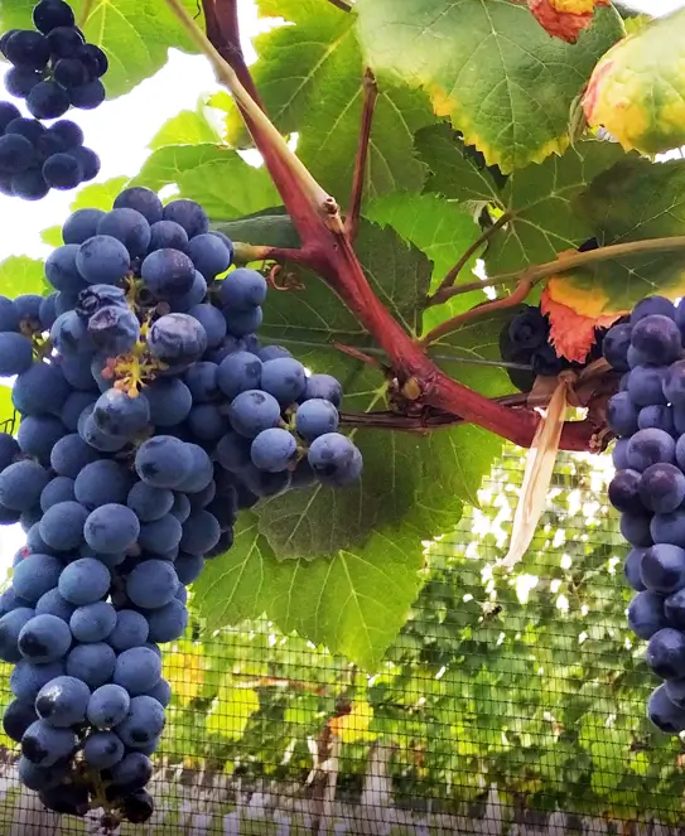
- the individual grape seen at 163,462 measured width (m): 0.015
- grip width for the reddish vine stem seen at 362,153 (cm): 0.4
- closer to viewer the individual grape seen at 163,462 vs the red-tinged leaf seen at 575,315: individual grape
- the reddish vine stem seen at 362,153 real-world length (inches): 2.3
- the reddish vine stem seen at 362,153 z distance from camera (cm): 49.7
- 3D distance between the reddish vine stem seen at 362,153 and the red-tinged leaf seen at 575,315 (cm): 9.4
